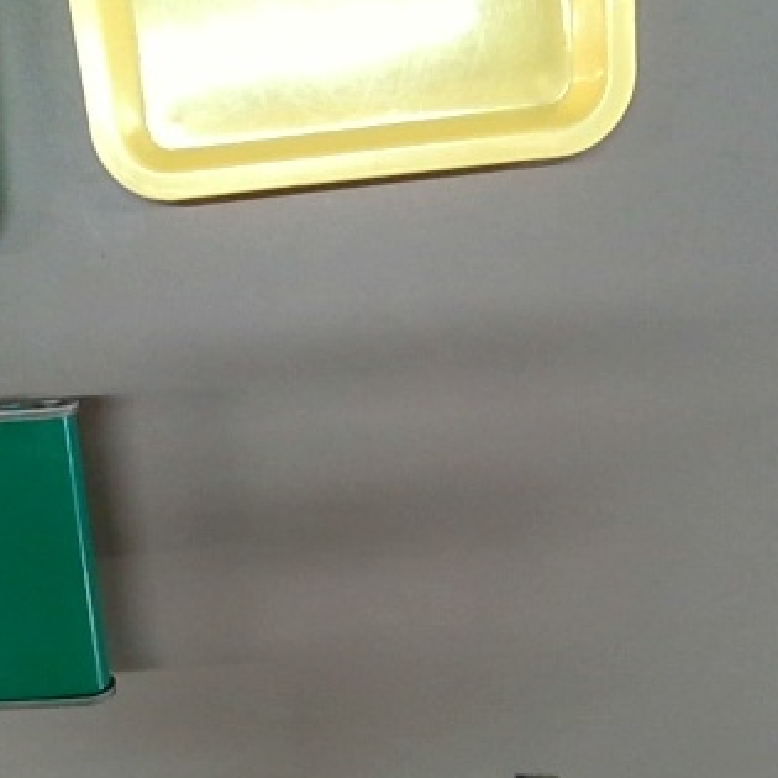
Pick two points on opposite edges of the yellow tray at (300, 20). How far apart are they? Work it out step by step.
Physical size: about 26.7 cm
Opposite edges: (75, 27), (633, 27)
Size in pixels = 633 - 75 = 558 px
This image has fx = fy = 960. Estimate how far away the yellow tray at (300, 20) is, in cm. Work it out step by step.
Distance = focal length * physical size / size in pixels = 960 * 26.7 / 558 = 45.9 cm
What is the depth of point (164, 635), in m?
0.567
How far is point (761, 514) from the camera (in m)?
0.541
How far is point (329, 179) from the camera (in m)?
0.478
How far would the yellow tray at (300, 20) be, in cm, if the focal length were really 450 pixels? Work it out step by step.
Distance = focal length * physical size / size in pixels = 450 * 26.7 / 558 = 21.5 cm
